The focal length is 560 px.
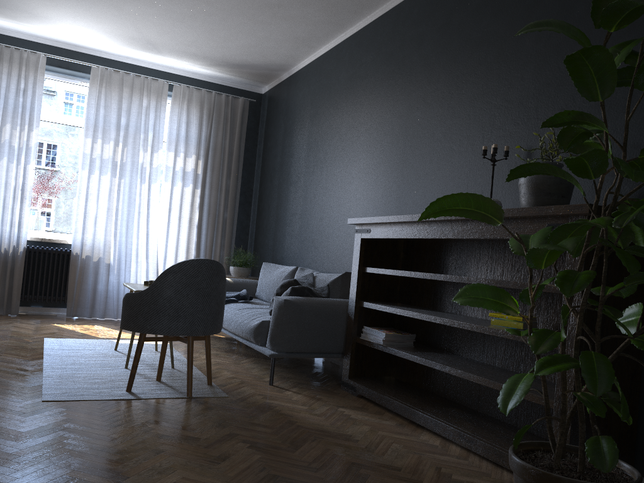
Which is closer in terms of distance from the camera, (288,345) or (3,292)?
(288,345)

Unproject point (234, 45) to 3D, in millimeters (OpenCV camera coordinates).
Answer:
(-907, -2117, 5764)

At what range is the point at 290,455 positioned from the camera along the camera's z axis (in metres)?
2.44

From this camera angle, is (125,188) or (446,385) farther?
(125,188)

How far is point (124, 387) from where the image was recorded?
3.31m

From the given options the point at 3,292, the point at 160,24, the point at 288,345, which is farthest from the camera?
the point at 3,292

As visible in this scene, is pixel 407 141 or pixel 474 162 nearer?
pixel 474 162

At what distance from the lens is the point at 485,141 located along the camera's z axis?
338cm

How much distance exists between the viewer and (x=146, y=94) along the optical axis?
639 centimetres

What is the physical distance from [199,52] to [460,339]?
14.4 ft

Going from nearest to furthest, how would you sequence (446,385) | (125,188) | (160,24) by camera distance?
(446,385) → (160,24) → (125,188)

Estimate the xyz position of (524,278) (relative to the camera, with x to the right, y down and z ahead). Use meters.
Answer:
(1.07, 0.15, 2.95)

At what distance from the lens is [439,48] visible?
3883 millimetres

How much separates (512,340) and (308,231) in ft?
9.49

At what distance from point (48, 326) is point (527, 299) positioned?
4.79 meters

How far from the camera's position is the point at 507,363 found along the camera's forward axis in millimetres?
2995

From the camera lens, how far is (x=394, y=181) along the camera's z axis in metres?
4.24

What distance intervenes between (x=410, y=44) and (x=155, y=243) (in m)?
3.73

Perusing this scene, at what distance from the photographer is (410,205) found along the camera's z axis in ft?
13.2

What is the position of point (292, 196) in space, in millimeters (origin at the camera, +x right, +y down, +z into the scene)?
(-314, -579, 5995)

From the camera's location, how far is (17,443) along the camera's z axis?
228cm

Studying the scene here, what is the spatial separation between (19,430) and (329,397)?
1767mm

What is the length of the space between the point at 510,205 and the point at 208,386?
213 centimetres
